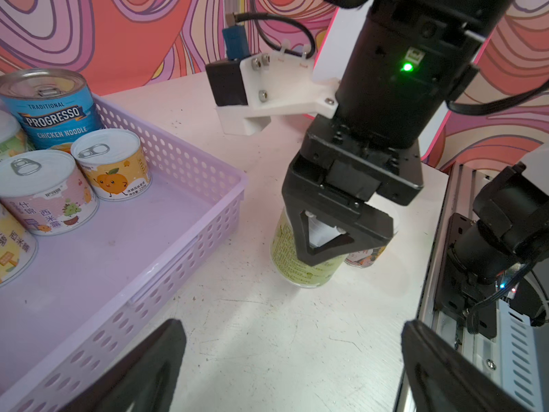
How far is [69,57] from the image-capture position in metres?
0.49

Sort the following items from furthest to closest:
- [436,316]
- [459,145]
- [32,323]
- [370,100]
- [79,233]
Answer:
[459,145] > [79,233] > [436,316] > [32,323] > [370,100]

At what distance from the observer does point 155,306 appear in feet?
0.78

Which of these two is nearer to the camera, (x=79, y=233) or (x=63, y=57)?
(x=79, y=233)

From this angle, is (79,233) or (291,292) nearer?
(291,292)

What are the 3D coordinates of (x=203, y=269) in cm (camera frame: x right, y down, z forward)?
(-8.3, 7.1, 28.5)

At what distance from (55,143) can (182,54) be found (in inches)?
18.32

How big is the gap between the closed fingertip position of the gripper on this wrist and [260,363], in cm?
16.2

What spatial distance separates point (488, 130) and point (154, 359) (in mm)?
661

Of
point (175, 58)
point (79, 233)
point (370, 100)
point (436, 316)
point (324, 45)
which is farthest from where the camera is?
point (175, 58)

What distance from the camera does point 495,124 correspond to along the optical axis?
0.45 meters

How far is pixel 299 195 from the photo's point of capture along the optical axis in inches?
5.33

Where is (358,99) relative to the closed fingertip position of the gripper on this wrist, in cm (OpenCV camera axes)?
(4.0, -10.5, 2.9)

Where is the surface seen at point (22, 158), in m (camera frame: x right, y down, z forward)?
(-0.287, -0.051, 0.286)

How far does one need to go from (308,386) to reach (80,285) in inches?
9.93

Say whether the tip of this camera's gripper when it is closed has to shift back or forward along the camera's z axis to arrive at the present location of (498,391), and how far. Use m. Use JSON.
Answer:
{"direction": "back", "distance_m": 0.039}

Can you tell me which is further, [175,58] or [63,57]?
[175,58]

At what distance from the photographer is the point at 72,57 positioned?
490mm

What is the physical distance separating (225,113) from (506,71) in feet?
1.81

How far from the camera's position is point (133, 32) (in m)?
0.55

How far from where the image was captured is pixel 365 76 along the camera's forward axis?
0.386 ft

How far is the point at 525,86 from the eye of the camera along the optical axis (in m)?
0.39

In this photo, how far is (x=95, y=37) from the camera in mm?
502

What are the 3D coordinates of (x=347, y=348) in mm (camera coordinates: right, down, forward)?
(79, 142, 242)

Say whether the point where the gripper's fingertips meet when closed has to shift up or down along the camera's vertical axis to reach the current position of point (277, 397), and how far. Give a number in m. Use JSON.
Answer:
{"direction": "down", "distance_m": 0.113}

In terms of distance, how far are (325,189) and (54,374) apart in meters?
0.20

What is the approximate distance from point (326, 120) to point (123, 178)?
11.56 inches
